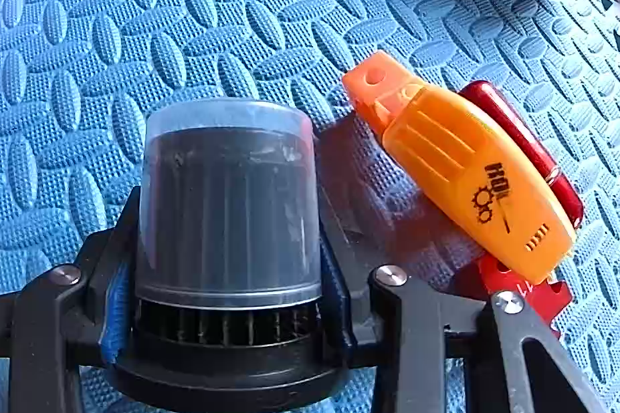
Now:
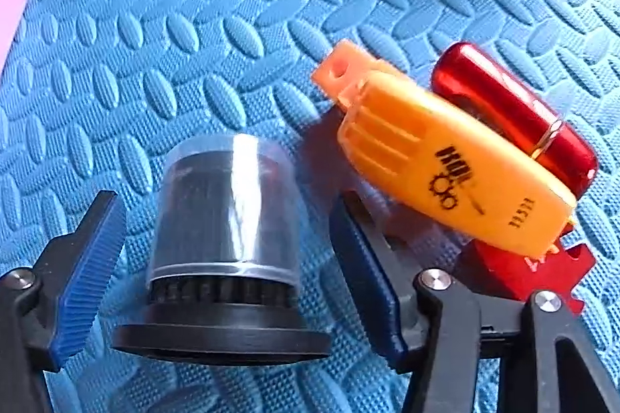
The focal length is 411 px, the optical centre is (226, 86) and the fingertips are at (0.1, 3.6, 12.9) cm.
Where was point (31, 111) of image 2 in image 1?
[14, 47]
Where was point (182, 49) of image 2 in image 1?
[199, 20]
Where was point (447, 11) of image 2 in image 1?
[460, 52]
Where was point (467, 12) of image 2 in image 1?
[477, 58]
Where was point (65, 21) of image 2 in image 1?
out of view
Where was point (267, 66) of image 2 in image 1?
[288, 59]
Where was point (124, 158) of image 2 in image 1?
[119, 118]
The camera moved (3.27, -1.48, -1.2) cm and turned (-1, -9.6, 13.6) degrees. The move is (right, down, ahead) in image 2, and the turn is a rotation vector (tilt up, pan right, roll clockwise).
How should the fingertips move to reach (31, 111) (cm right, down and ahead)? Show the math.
Match in image 1: (14, 47)
Lens distortion: large, but it has little effect on this depth
Corrected for the turn = (14, 47) rotated by (1, 9.6, -13.6) degrees = (91, 82)
Parallax in x = 91 - 31 = 60 px
Pixels from centre = 91 - 226 = -135 px
Depth = (focal length · move right - pixels from centre · move ahead) / parallax = (411 · 3.27 - (-135) · (-1.2)) / 60 = (1343.97 - 162) / 60 = 1181.97 / 60 = 19.7 cm
Right of the camera ≈ -10.2 cm
Down from the camera ≈ 1.3 cm
Offset = (right, down, depth) - fingertips = (-10.2, 1.3, 19.7) - (0.1, 3.6, 12.9) = (-10.3, -2.3, 6.8) cm
Would closing now pinch that exact spot? no
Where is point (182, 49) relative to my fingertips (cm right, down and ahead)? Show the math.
Match in image 1: (199, 20)
Lens distortion: small
Corrected for the turn = (199, 20) rotated by (1, 9.6, -13.6) degrees = (252, 13)
Parallax in x = 252 - 182 = 70 px
Pixels from centre = 252 - 226 = 26 px
Depth = (focal length · move right - pixels from centre · move ahead) / parallax = (411 · 3.27 - 26 · (-1.2)) / 70 = (1343.97 - (-31.2)) / 70 = 1375.17 / 70 = 19.6 cm
Right of the camera = (x - centre x) · depth / focal length = (182 - 226) · 19.6 / 411 = -2.1 cm
Down from the camera = (y - centre y) · depth / focal length = (49 - 86) · 19.6 / 411 = -1.8 cm
Offset = (right, down, depth) - fingertips = (-2.1, -1.8, 19.6) - (0.1, 3.6, 12.9) = (-2.2, -5.4, 6.7) cm
Would closing now pinch that exact spot? no
